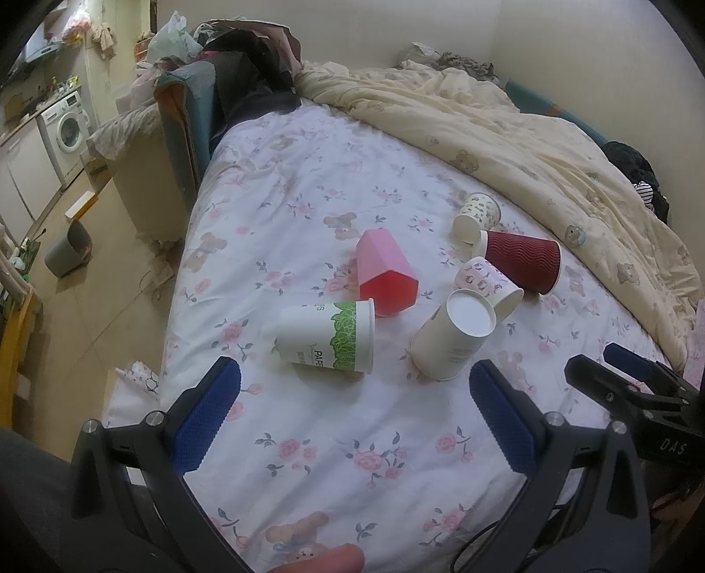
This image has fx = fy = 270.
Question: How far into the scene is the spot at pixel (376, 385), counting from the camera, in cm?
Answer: 25.4

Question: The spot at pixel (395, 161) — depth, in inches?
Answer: 21.3

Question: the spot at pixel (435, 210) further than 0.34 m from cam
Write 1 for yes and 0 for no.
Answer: 1

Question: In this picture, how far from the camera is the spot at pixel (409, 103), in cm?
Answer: 60.7

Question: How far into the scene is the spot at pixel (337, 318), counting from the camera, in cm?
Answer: 22.5

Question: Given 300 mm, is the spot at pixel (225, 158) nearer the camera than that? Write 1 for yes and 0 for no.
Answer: 0

